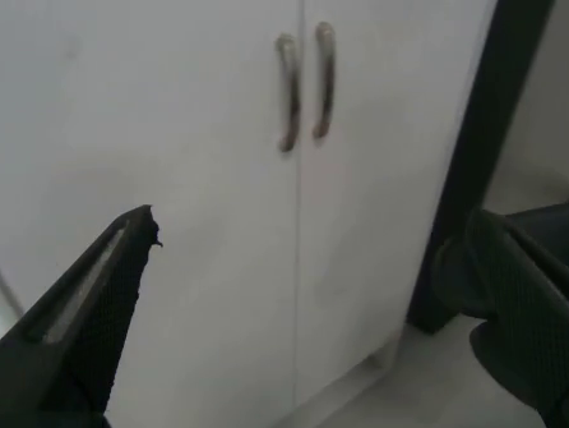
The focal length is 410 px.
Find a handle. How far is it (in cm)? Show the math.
Position in the image: (285, 44)
Opposite edges: (286, 33), (291, 148)
Size in the image = √((291 − 286)² + (148 − 33)²) = 115 px
Actual size ≈ 6.0 cm
Depth = focal length × actual size ÷ size in the image = 410 × 6.0 ÷ 115 = 21.4 cm
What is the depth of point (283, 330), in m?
0.34
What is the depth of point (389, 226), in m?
0.37
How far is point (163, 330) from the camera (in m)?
0.24
